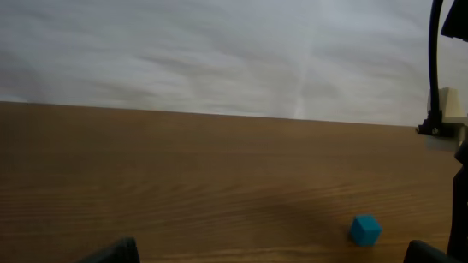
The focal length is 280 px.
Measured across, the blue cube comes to 0.037 meters.
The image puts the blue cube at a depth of 0.342 meters.
